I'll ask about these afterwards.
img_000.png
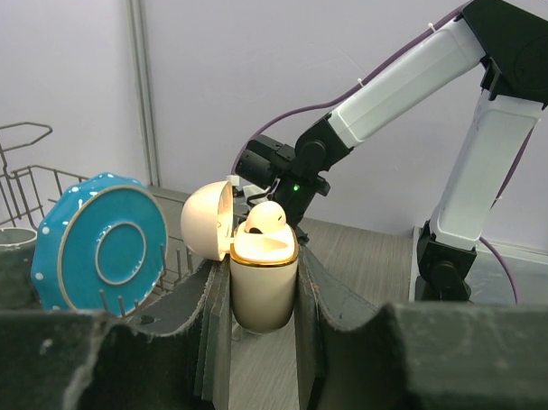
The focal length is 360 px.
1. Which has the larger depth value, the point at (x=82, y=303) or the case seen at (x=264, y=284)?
the point at (x=82, y=303)
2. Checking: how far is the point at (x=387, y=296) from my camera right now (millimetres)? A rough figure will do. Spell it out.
five hundred ninety-three millimetres
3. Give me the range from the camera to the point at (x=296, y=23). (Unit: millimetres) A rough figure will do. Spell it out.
seven hundred forty-five millimetres
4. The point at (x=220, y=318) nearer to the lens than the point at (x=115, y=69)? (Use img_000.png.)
yes
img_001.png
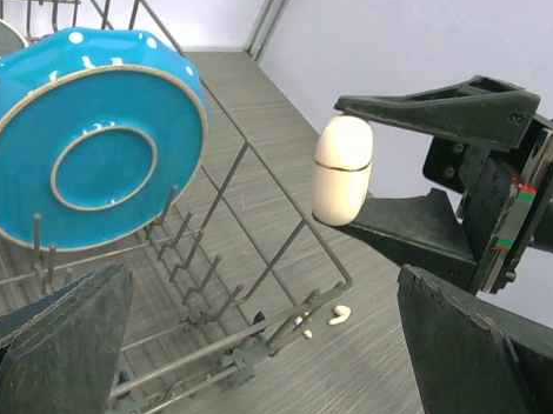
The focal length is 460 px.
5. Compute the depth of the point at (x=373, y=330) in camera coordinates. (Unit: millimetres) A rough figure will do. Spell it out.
five hundred thirty-nine millimetres
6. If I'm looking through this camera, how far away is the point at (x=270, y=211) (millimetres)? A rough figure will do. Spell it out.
six hundred millimetres
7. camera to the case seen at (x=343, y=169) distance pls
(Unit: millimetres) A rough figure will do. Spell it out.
one hundred eighty-four millimetres
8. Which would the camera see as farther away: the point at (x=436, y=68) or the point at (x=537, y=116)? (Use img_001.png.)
the point at (x=436, y=68)
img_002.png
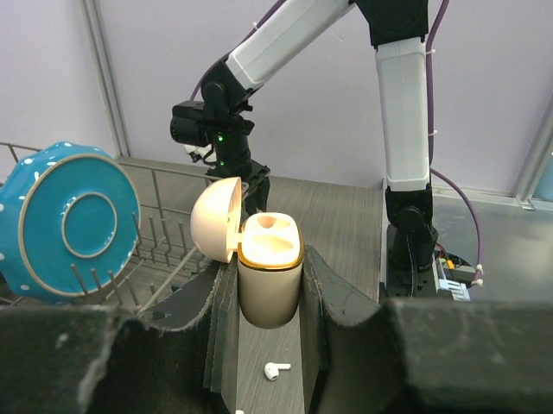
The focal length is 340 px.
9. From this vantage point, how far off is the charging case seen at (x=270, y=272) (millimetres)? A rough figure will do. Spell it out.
one hundred five millimetres
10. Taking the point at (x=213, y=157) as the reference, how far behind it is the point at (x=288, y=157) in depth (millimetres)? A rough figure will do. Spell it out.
two hundred twenty-nine millimetres
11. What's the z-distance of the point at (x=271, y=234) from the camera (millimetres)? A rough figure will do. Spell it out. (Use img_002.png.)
one hundred twenty millimetres
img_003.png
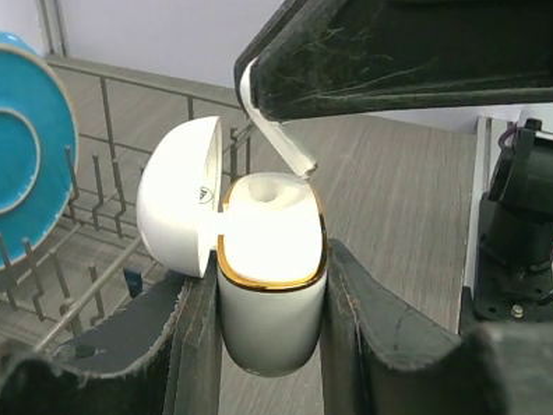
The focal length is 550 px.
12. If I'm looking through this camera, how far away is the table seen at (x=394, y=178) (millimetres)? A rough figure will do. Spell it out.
six hundred sixty millimetres
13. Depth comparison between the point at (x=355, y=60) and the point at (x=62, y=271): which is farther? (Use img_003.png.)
the point at (x=62, y=271)
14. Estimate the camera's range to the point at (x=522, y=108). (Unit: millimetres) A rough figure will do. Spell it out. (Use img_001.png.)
one hundred eighty-five millimetres
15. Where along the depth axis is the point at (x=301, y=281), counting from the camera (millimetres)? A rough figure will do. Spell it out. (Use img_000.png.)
one hundred three millimetres
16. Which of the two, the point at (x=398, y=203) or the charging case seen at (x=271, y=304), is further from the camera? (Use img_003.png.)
the point at (x=398, y=203)
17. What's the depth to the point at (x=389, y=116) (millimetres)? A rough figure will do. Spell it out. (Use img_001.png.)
one hundred ninety-seven millimetres
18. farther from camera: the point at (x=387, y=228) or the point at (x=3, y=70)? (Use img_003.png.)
the point at (x=387, y=228)
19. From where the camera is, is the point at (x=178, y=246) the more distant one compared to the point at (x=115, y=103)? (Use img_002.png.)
no
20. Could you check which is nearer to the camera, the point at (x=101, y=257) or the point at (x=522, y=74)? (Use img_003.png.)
the point at (x=522, y=74)
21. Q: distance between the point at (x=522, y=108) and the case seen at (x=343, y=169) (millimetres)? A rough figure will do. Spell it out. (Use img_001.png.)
seventy-five millimetres
